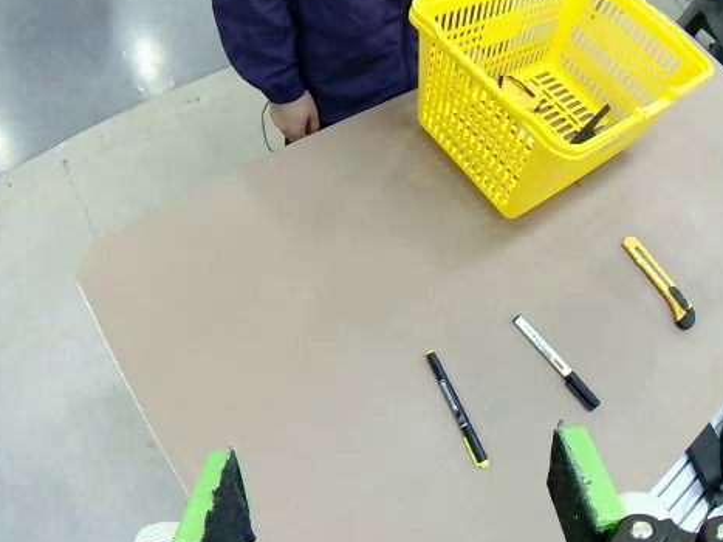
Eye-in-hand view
- Range to the knife at pixel (658, 282)? (Unit: metres) Digits only.
= 0.659
- So how far away from us is the basket at pixel (561, 73) in this picture? (Unit: metres) Digits only.
= 0.805
- Depth of the spot at (533, 454) from the viewer? (Unit: metres) Digits only.
= 0.553
- Which object, the spot at (305, 476) or the spot at (101, 76), has more distance to the camera?
= spot at (101, 76)
- distance camera the spot at (448, 333)
(Unit: metres) Digits only.
= 0.604
